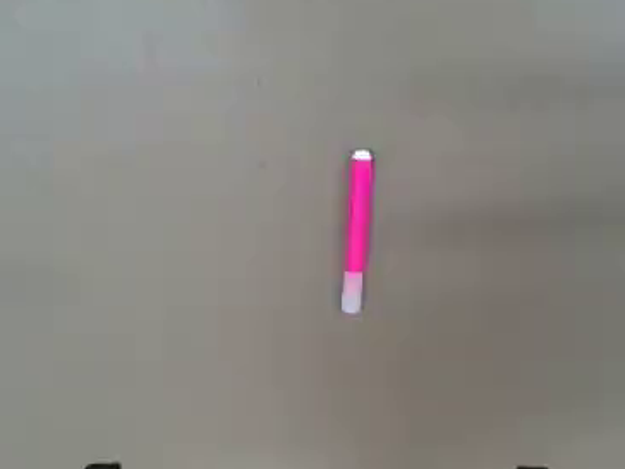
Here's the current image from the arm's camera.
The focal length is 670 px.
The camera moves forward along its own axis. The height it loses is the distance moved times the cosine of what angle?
16 degrees
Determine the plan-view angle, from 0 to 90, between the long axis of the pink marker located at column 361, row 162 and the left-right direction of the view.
88 degrees
